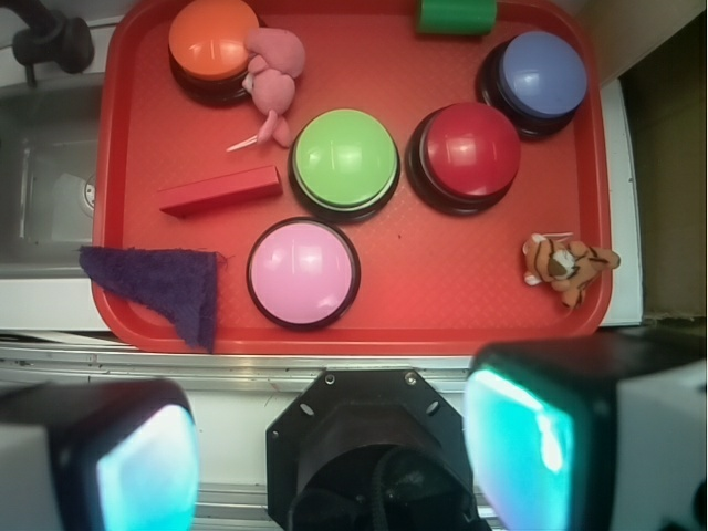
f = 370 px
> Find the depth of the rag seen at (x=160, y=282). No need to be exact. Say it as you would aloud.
two hundred sixty-five millimetres
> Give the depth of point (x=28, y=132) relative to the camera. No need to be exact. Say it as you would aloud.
three hundred thirteen millimetres
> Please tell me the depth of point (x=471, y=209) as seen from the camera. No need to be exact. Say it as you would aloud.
two hundred eighty-two millimetres
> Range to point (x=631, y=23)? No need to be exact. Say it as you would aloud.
two hundred forty-six millimetres
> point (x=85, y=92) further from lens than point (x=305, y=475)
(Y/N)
Y
